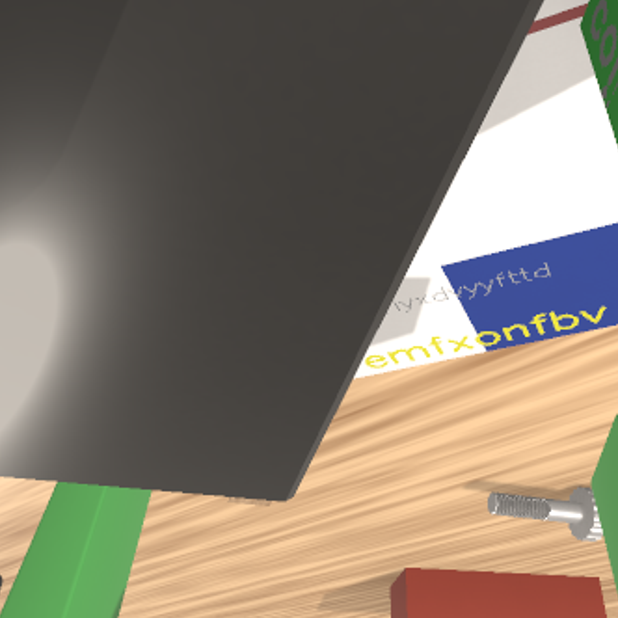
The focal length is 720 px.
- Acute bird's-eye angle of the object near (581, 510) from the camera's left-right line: 14 degrees
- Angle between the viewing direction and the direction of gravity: 56 degrees
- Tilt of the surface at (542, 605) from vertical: 0 degrees
